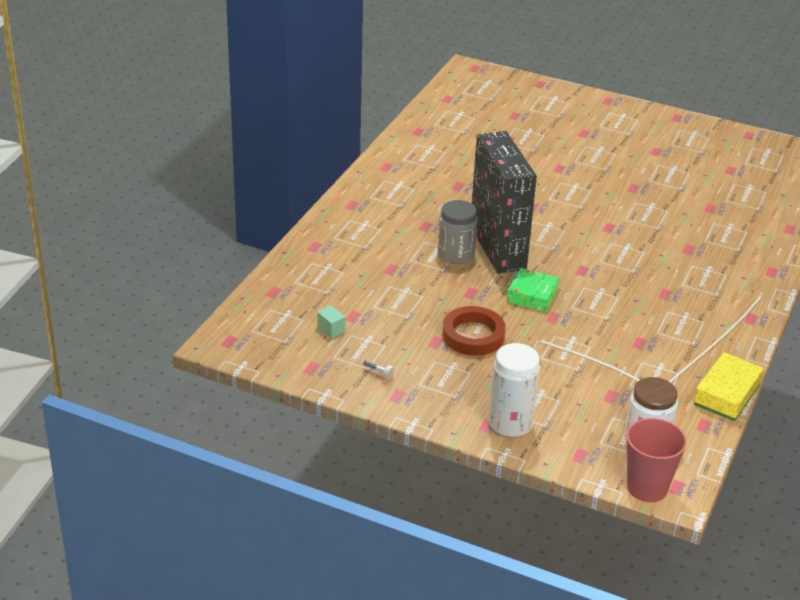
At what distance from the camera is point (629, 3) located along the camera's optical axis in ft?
17.842

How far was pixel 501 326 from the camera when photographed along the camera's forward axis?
253.8 cm

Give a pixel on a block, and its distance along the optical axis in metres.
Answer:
(331,321), 2.519 metres

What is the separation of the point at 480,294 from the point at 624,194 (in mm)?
465

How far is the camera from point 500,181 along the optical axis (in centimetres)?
260.6

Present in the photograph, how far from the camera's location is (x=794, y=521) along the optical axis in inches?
130.40

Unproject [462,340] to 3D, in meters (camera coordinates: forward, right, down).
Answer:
(2.503, 0.108, 0.070)

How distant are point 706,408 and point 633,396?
17.1 cm

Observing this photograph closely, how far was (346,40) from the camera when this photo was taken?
13.128 feet

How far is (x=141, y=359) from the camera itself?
12.118ft

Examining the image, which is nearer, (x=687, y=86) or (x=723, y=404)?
(x=723, y=404)

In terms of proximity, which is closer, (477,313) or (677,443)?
(677,443)

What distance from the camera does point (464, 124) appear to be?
3136 millimetres

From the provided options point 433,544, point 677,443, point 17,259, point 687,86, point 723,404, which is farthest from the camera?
point 687,86

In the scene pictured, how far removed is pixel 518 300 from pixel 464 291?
103mm

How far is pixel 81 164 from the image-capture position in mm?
4419

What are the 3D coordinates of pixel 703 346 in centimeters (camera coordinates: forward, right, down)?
(255.0, 53.3, 8.2)

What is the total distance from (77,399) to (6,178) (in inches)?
41.75
